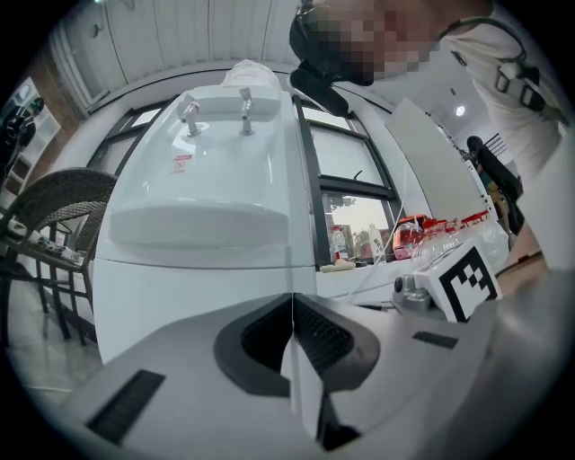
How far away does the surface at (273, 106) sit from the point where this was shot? 234 mm
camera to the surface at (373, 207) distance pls 1128 mm
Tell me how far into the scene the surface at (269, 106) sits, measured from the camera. 233 mm
